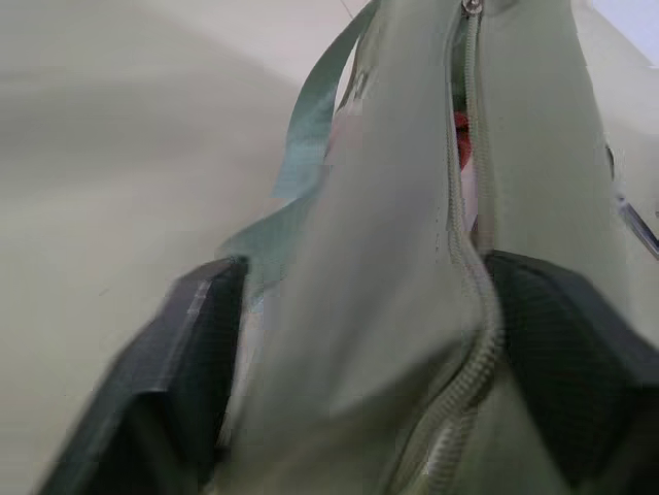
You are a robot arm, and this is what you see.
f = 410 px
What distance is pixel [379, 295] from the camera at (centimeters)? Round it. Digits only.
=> 8
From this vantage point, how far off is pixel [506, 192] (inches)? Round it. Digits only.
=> 4
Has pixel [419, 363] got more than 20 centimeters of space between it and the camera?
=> No
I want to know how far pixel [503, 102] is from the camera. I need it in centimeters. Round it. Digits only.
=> 12
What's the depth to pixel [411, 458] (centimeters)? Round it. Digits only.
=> 8
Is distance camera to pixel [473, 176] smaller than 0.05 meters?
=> No
